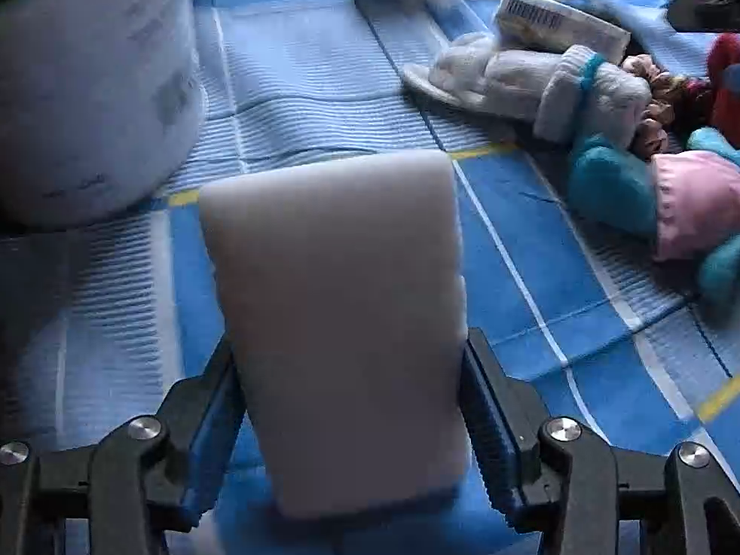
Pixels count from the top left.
How wide is the sponge block, so I know how far to open the claw? (in centimeters)
approx. 5.4cm

In this picture, how far from the camera is the sponge block? (in centimeters)
approx. 10.0cm

